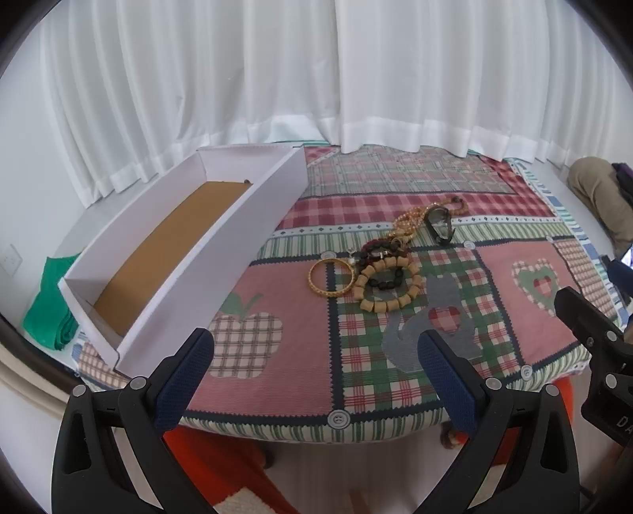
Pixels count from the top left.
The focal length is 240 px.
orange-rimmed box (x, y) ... not in frame
long white box position in the image ... (222, 253)
patchwork quilt in frame ... yes
Distance (the spot at (186, 232), the spot at (265, 217)) ... 19.3 centimeters
viewer distance to the dark oval pendant ... 38.7 centimeters
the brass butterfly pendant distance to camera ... not found
